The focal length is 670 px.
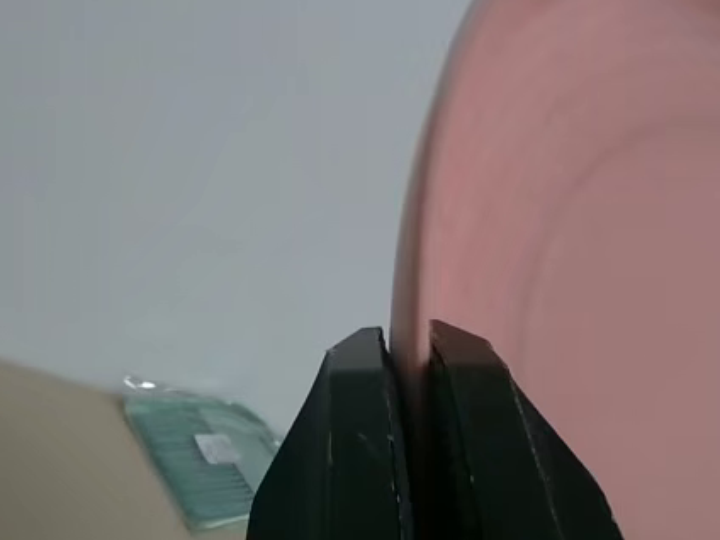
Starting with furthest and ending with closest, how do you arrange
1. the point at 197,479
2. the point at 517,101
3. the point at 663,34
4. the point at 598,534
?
the point at 197,479
the point at 663,34
the point at 517,101
the point at 598,534

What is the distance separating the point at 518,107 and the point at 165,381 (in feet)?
1.660

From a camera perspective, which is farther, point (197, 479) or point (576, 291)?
point (197, 479)

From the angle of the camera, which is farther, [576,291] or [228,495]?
[228,495]

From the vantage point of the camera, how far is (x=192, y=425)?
0.544 metres

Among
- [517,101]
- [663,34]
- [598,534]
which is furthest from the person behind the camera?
[663,34]

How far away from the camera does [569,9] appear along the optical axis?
0.419 feet

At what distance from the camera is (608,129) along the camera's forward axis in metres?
0.135

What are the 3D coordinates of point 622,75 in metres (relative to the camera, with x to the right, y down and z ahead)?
(0.053, -0.039, 0.138)

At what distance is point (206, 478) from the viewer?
496 mm

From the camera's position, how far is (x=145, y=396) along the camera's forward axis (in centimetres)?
55.4

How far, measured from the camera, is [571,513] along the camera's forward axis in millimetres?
63

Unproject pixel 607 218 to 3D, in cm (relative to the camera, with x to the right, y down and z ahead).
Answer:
(4.9, -1.0, 13.4)

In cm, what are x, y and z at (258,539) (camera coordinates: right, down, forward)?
(-0.9, 2.5, 6.1)

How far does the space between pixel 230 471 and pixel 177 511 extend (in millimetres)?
65

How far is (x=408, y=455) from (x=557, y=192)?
68 millimetres

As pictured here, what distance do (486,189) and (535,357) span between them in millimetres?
32

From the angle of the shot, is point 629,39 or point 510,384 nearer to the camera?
point 510,384

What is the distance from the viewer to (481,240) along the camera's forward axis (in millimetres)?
114

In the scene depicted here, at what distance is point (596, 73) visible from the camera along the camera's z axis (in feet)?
0.438

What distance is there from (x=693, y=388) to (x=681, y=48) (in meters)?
0.073

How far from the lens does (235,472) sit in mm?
518

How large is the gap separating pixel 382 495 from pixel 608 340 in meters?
0.083
